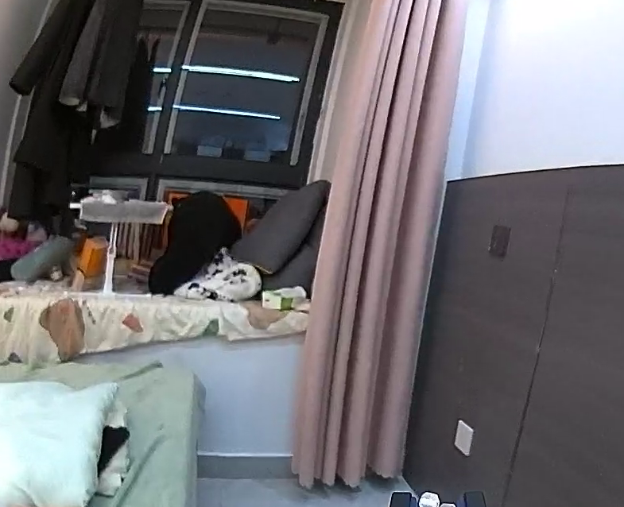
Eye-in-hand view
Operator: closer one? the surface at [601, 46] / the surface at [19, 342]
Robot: The surface at [601, 46].
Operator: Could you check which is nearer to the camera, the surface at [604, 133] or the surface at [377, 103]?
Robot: The surface at [604, 133].
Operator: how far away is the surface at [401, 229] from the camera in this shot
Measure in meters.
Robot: 1.68 m.
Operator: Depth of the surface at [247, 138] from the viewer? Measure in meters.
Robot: 2.68 m.
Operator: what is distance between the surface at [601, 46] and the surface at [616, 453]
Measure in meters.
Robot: 1.05 m.
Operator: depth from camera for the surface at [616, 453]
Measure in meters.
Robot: 0.78 m.
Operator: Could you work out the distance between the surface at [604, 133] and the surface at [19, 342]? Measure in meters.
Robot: 1.92 m.
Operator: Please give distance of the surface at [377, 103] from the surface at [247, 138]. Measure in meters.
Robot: 1.24 m.
